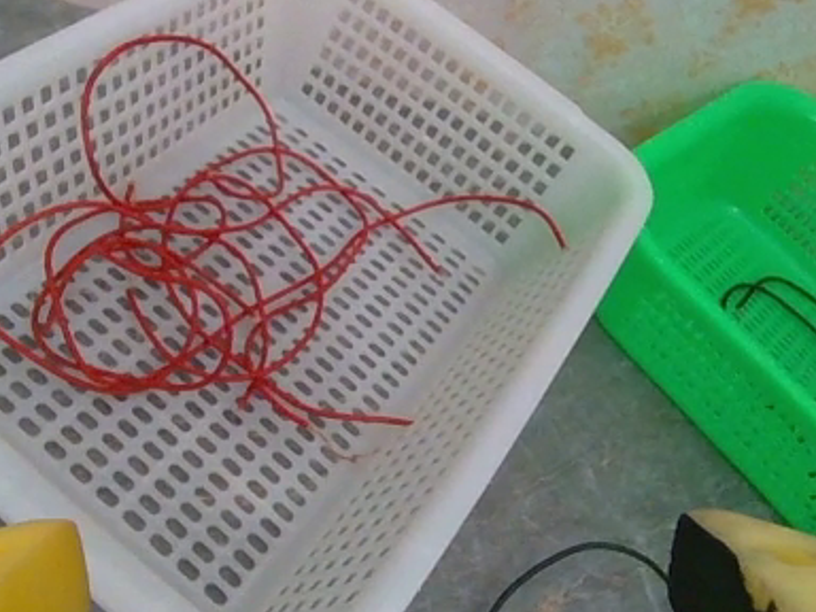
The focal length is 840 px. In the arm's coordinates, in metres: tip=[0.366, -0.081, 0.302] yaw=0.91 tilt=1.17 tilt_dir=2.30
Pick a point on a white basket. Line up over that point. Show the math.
White basket: at (396, 417)
Going straight down, the gripper lands: below the picture
Gap right in the picture ≈ 0.117 m
Gap up in the picture ≈ 0.172 m
Picture right, in the arm's axes = (cos(yaw), sin(yaw)) = (cos(0.91), sin(0.91)) = (0.614, 0.790)
Picture up, in the arm's axes = (-sin(yaw), cos(yaw)) = (-0.790, 0.614)
Move = gap right × picture right + gap up × picture up = 0.117 × (0.614, 0.790) + 0.172 × (-0.790, 0.614) = (-0.064, 0.198) m
Goal = tip + move = (0.366, -0.081) + (-0.064, 0.198) = (0.302, 0.117) m
Distance to move = √((-0.064)² + 0.198²) = 0.208 m
Already lined up (within 0.02 m)? 0.208 ≥ 0.02, so no
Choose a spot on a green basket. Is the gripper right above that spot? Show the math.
Green basket: at (693, 311)
Going straight down, the gripper lands: below the picture
Gap right in the picture ≈ 0.251 m
Gap up in the picture ≈ 0.215 m
Picture right, in the arm's axes = (cos(yaw), sin(yaw)) = (cos(0.91), sin(0.91)) = (0.614, 0.790)
Picture up, in the arm's axes = (-sin(yaw), cos(yaw)) = (-0.790, 0.614)
Move = gap right × picture right + gap up × picture up = 0.251 × (0.614, 0.790) + 0.215 × (-0.790, 0.614) = (-0.016, 0.330) m
Goal = tip + move = (0.366, -0.081) + (-0.016, 0.330) = (0.350, 0.249) m
Distance to move = √((-0.016)² + 0.330²) = 0.330 m
Lined up (within 0.02 m)? 0.330 ≥ 0.02, so no
